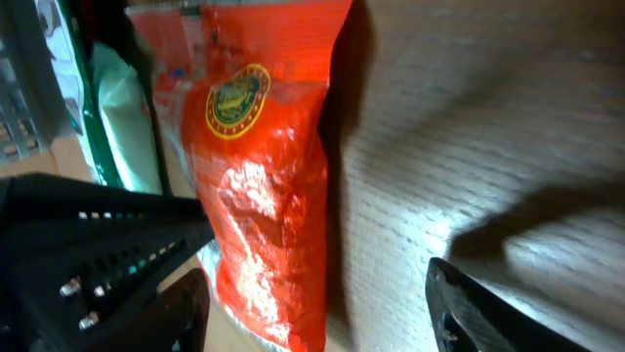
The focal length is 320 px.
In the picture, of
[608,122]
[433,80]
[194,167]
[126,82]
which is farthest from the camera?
[126,82]

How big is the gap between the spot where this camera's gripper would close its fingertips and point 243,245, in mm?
37

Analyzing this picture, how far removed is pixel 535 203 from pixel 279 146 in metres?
0.070

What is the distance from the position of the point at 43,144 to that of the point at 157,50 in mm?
405

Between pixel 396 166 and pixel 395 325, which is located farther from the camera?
pixel 395 325

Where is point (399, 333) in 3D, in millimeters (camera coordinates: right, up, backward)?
(36, -63, -124)

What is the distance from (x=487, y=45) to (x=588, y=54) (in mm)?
19

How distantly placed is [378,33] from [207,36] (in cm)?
7.0

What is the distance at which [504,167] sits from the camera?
0.079m

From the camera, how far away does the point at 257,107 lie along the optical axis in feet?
0.336

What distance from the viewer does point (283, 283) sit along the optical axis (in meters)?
0.120

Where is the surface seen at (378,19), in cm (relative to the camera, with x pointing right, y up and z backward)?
(1.9, 4.4, -8.9)

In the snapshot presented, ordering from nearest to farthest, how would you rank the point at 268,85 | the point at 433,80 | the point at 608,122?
1. the point at 608,122
2. the point at 433,80
3. the point at 268,85

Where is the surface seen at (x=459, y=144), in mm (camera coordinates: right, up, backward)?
(40, 8, -85)

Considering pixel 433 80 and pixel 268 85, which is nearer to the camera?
pixel 433 80

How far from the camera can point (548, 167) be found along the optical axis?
2.85 inches

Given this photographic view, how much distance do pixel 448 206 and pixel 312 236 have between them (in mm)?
49

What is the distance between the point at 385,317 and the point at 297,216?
0.058 meters

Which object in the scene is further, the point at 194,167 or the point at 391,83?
the point at 194,167

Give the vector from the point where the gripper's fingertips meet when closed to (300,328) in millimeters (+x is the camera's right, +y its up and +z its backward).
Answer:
(-4, -28, -35)

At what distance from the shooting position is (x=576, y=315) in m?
0.078

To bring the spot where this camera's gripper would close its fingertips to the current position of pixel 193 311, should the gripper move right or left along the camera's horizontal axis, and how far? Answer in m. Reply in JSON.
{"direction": "left", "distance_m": 0.034}

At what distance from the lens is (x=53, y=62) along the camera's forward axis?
0.204 meters

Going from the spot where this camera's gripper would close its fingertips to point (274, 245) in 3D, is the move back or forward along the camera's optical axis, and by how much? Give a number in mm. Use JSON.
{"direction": "forward", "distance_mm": 19}

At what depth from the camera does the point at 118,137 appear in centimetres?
21.0

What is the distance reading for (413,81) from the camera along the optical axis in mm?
88

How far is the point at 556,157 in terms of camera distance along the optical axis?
0.071 meters
